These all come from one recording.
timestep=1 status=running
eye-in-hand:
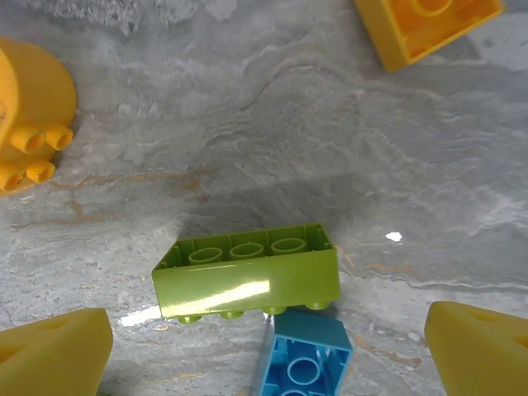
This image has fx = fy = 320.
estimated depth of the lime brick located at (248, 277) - 4 in
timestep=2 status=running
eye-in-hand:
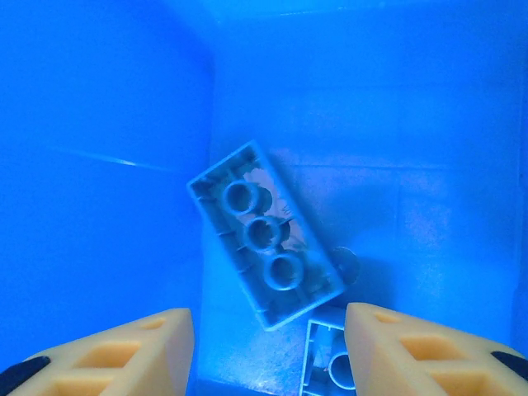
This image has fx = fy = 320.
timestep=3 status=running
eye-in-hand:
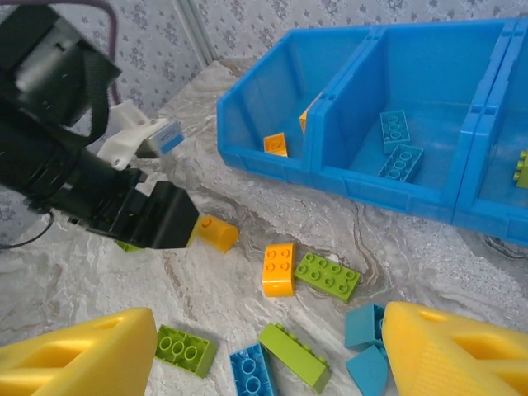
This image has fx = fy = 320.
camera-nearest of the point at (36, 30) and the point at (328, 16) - the point at (36, 30)
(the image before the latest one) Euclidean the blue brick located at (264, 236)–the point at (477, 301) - 3 in
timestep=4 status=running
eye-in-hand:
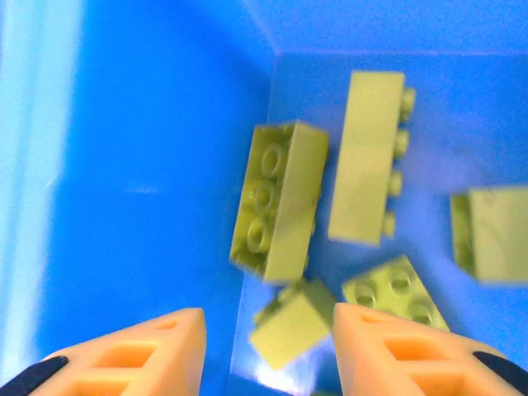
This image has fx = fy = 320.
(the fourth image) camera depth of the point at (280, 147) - 5 in
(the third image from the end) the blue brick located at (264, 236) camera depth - 5 in
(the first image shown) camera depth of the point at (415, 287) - 6 in
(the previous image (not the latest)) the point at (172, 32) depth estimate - 30 in
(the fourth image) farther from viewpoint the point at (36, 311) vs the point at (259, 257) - the point at (259, 257)
